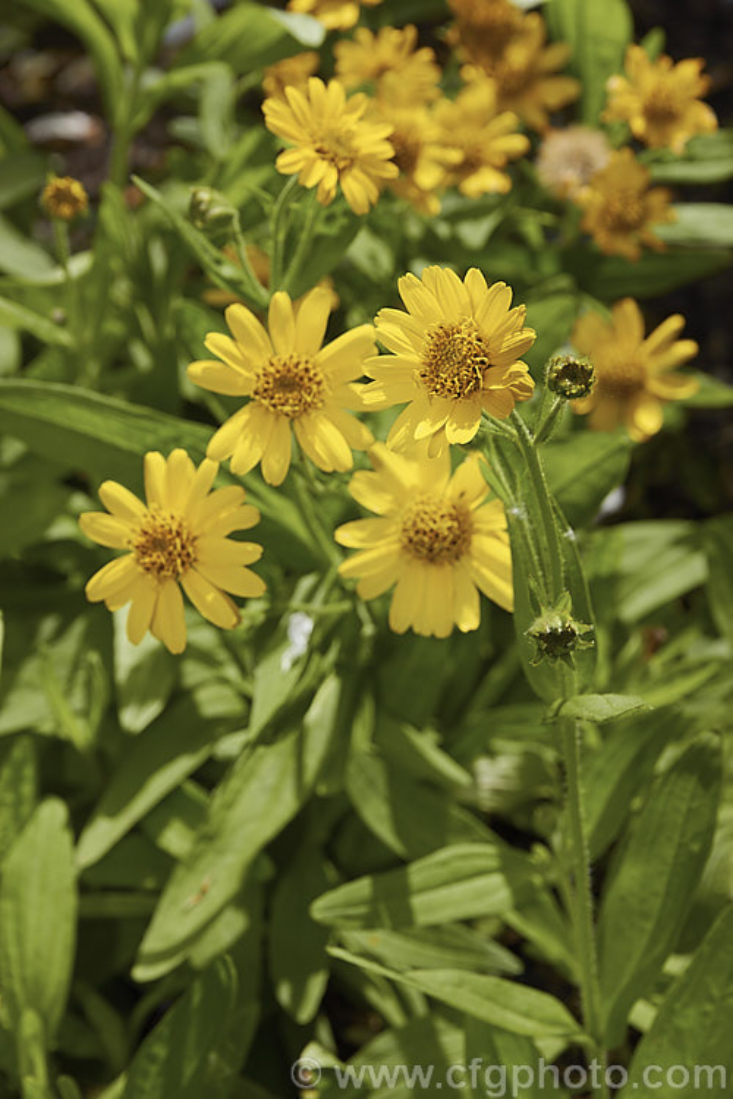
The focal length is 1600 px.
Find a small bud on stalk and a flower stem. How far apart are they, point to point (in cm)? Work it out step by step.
Small bud on stalk: pixel (559, 633), depth ≈ 33.5 cm
Flower stem: pixel (543, 507), depth ≈ 34.6 cm
Gap in the image plane ≈ 2.7 cm
Depth gap = 34.6 − 33.5 = 1.1 cm
Straight-line distance = √(gap in the image plane² + depth gap²) = √(2.7² + 1.1²) = 2.9 cm
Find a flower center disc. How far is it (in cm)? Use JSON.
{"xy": [453, 359], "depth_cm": 33.3}
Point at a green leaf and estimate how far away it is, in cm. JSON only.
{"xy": [656, 879], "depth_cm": 43.7}
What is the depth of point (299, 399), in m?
0.38
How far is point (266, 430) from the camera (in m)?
0.38
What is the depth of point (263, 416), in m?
0.38
